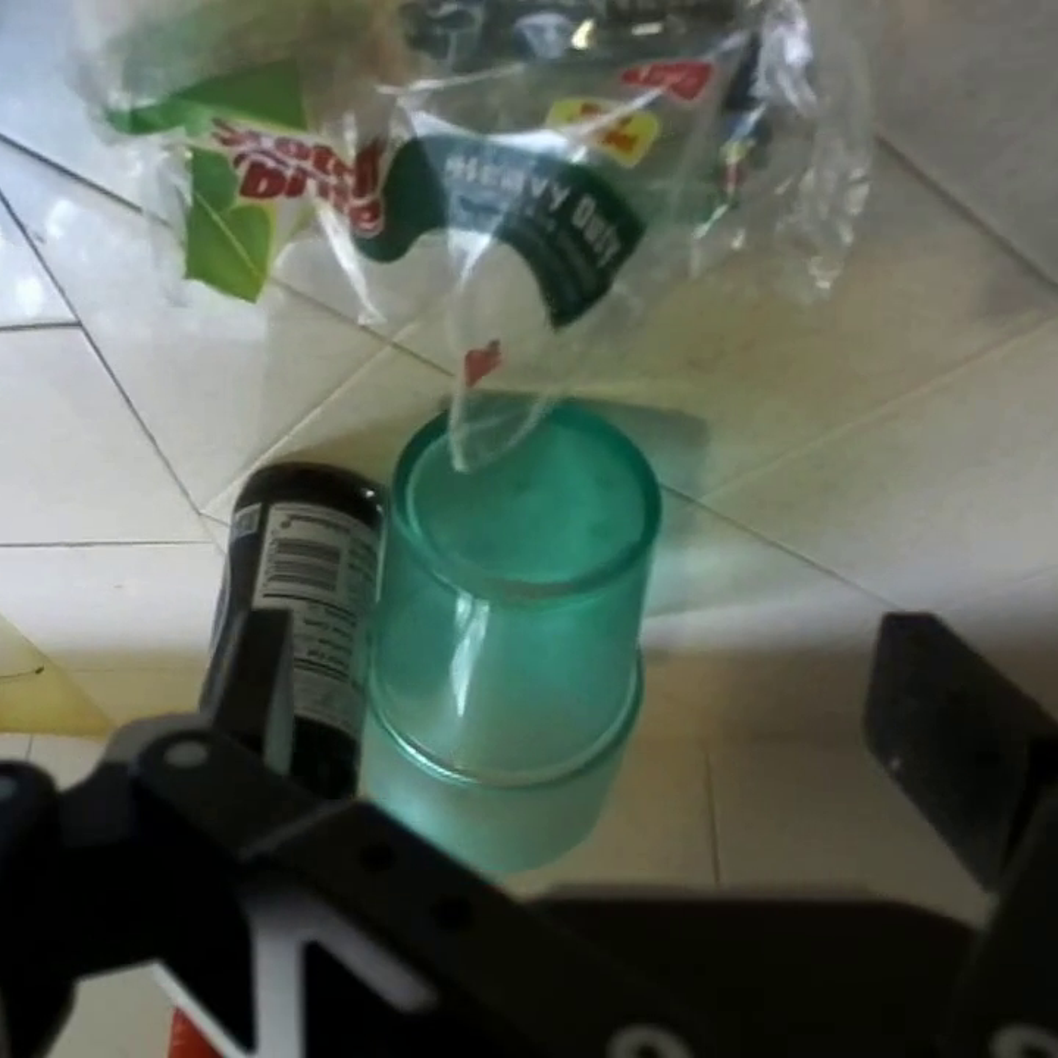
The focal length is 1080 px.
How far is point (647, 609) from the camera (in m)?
0.375
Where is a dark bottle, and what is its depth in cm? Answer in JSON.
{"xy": [309, 509], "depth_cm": 30.1}
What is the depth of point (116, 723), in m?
0.522
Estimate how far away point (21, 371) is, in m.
0.286
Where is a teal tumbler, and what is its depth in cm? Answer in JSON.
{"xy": [517, 538], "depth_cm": 26.0}
